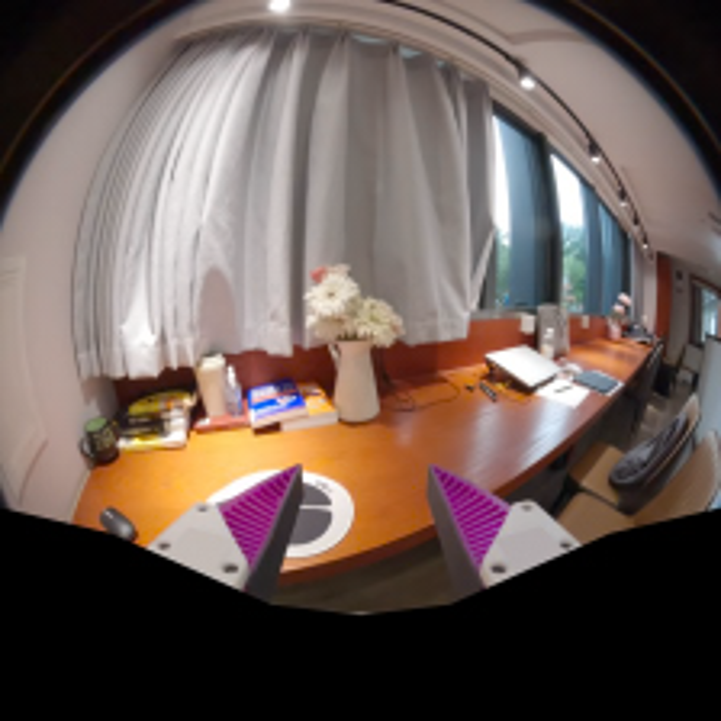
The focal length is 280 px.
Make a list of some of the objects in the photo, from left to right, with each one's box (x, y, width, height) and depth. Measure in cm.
1. round white mat: [206, 470, 148, 87]; 42.4 cm
2. clear plastic bottle: [225, 367, 16, 48]; 67.2 cm
3. blue book: [248, 380, 61, 48]; 71.4 cm
4. white flower: [306, 270, 54, 49]; 60.7 cm
5. white flower: [306, 315, 38, 26]; 65.0 cm
6. white flower vase: [328, 341, 52, 81]; 71.8 cm
7. white flower: [357, 299, 45, 49]; 63.6 cm
8. silver laptop: [486, 344, 74, 45]; 98.4 cm
9. white paper sheet: [534, 380, 55, 29]; 84.0 cm

